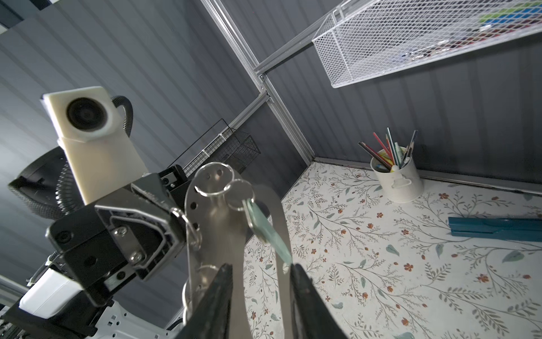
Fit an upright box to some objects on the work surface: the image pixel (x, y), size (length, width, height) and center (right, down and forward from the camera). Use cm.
1. white cup: [404, 185]; [8.6, 3.2, 10.3]; [34.3, 4.0, 51.5] cm

